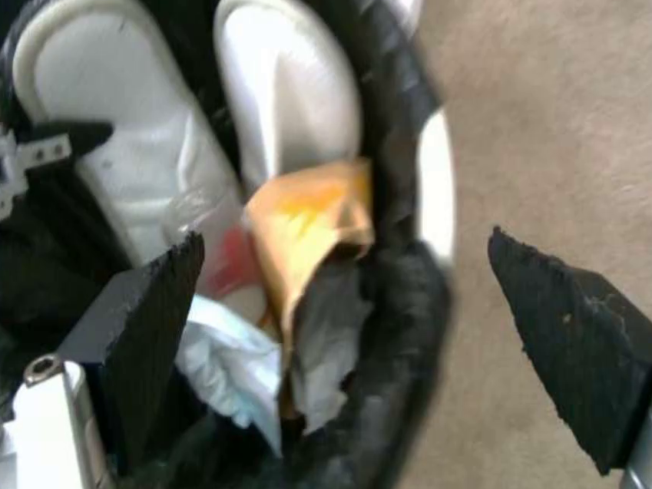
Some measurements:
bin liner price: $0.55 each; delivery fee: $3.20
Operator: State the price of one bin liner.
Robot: $0.55
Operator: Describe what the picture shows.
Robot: An open gripper is above a black-lined container holding crumpled wrappers, with a pair of white shoes at the top and a beige floor to the right.
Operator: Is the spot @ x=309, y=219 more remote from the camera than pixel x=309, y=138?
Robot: no
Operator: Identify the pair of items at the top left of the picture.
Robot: white shoes
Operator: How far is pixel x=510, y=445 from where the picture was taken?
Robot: approximately 423 mm
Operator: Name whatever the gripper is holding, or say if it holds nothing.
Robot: nothing
